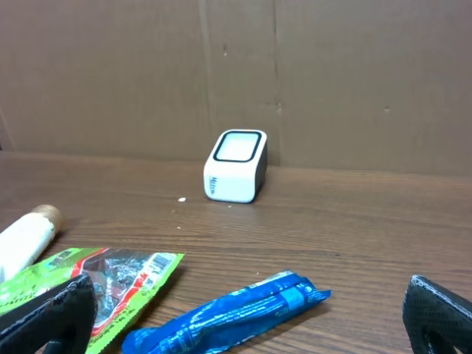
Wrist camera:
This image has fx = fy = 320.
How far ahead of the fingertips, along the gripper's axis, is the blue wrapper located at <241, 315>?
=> Roughly 0.128 metres ahead of the tips.
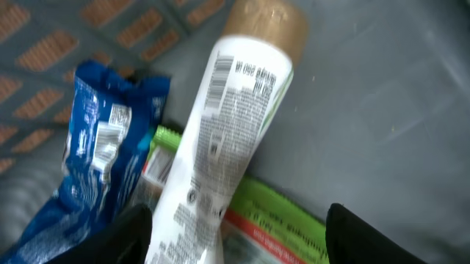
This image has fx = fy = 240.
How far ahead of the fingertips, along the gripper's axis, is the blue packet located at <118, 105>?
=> Roughly 0.061 metres ahead of the tips.
